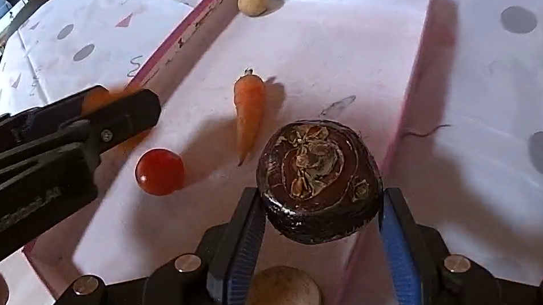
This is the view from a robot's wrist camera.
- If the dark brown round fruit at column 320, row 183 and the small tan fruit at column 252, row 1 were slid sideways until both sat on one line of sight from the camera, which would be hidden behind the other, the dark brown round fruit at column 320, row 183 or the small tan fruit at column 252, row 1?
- The small tan fruit
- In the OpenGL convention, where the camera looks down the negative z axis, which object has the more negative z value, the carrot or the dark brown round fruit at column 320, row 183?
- The carrot
